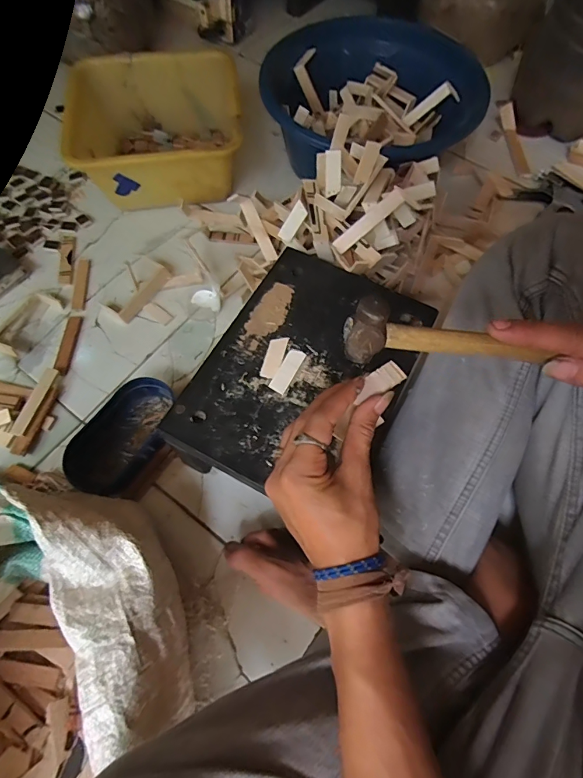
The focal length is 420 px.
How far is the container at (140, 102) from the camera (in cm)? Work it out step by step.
Endpoints: (61, 132), (242, 132)
Actual size ~ 31.0 cm
Size in pixels = 242 - 61 = 181 px
Distance = focal length * actual size / size in pixels = 420 * 31.0 / 181 = 71.9 cm
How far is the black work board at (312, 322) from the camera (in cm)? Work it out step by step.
Endpoints: (368, 278), (227, 474)
Actual size ~ 26.6 cm
Size in pixels = sqrt((368 - 227)**2 + (474 - 278)**2) = 241 px
Distance = focal length * actual size / size in pixels = 420 * 26.6 / 241 = 46.4 cm
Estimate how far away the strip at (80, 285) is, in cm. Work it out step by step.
Endpoints: (83, 259), (76, 312)
Actual size ~ 8.5 cm
Size in pixels = sqrt((83 - 76)**2 + (312 - 259)**2) = 53 px
Distance = focal length * actual size / size in pixels = 420 * 8.5 / 53 = 67.4 cm
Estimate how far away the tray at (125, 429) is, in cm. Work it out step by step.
Endpoints: (167, 385), (78, 490)
Actual size ~ 17.6 cm
Size in pixels = sqrt((167 - 78)**2 + (490 - 385)**2) = 138 px
Distance = focal length * actual size / size in pixels = 420 * 17.6 / 138 = 53.6 cm
